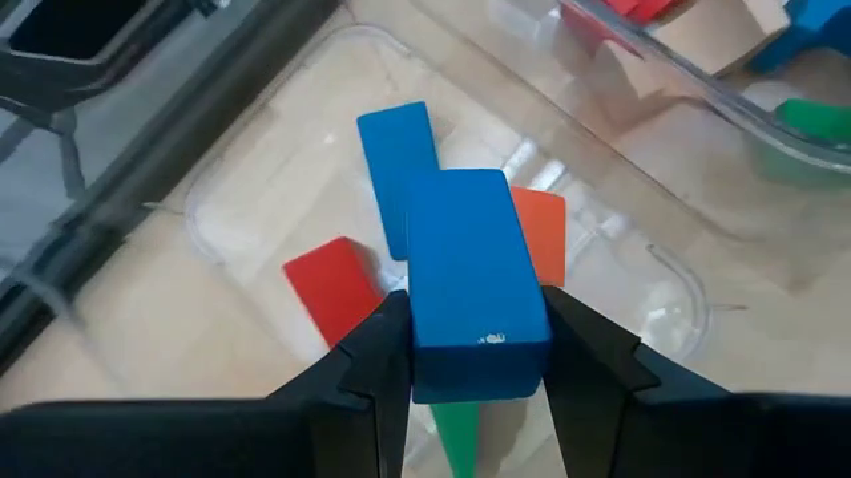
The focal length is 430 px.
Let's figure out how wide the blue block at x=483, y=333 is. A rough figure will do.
1 inch
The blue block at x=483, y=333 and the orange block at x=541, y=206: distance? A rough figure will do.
3 inches
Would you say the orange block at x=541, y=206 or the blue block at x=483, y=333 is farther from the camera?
the orange block
